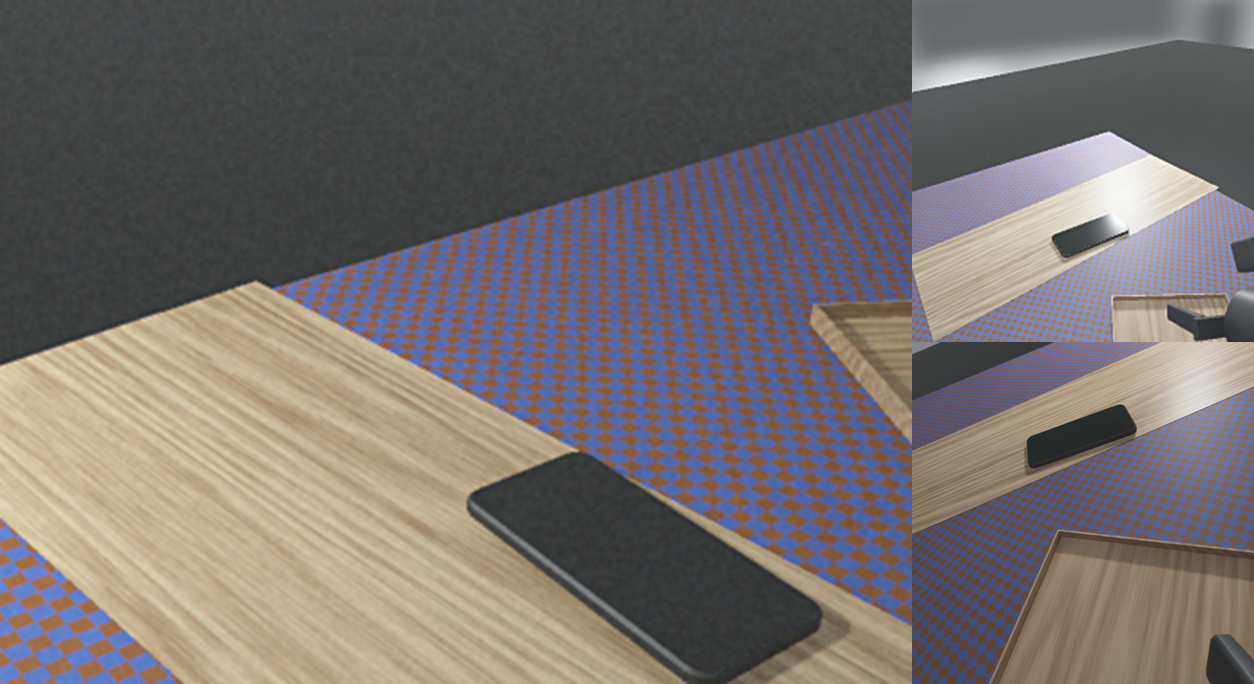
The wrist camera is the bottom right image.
Can you tell if the point at column 1235, row 638 is more than 10cm away from the camera? Answer yes or no.
Answer: yes
If I'm looking through this camera, how far away is the phone seen at column 1079, row 435? No need to be exact. Reply in plain English.
Answer: It's about 39cm away.
quick check: the tray seen at column 1137, row 612 or the point at column 1244, row 467 closer to cam? Reply in plain English.
Answer: The tray seen at column 1137, row 612 is closer.
Estimate depth: the point at column 1059, row 571. No need to be exact. Reply in plain English.
Answer: Its depth is about 27cm.
Can you tell how far the point at column 1159, row 664 is from the camera? No need to be exact. Reply in plain English.
Answer: Roughly 20cm.
I'd like to know which is nearer the camera: the point at column 1059, row 641 or the point at column 1031, row 382. Reply in plain English.
Answer: The point at column 1059, row 641 is nearer the lens.
